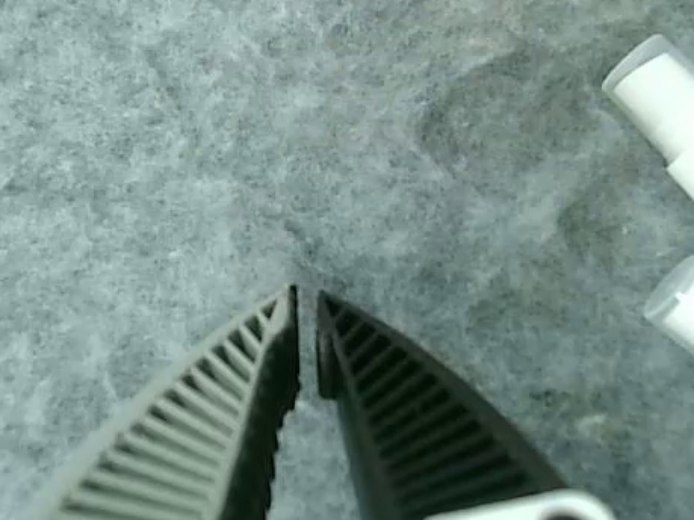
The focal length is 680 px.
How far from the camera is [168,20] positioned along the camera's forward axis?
157 mm

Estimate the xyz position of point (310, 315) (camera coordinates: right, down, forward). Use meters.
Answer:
(-0.008, 0.012, 0.145)

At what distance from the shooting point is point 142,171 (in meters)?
0.15

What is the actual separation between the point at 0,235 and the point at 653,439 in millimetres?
144

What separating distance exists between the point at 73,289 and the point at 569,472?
0.11 m

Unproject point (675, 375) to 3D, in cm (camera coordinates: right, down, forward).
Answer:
(6.7, 2.4, 13.9)

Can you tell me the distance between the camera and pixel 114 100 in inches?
6.10

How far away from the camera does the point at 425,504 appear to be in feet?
0.28

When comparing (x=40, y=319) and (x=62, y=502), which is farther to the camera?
(x=40, y=319)

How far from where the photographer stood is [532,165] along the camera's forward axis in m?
0.15

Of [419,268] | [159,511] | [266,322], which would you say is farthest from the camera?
[419,268]

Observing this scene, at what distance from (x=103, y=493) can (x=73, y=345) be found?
0.07 m

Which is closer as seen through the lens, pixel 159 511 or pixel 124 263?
pixel 159 511

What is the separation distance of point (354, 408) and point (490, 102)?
0.08 metres

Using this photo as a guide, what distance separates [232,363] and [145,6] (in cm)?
9.1

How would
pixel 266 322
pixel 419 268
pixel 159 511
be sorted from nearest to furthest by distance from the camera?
pixel 159 511 < pixel 266 322 < pixel 419 268

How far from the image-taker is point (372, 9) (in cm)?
15.5

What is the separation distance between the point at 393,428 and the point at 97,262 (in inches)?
3.26

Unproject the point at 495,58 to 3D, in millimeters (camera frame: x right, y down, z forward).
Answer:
(33, -46, 152)

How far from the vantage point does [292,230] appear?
0.15m

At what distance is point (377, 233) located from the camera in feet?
0.48

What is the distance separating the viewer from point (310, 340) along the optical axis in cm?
14.5

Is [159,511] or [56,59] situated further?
[56,59]
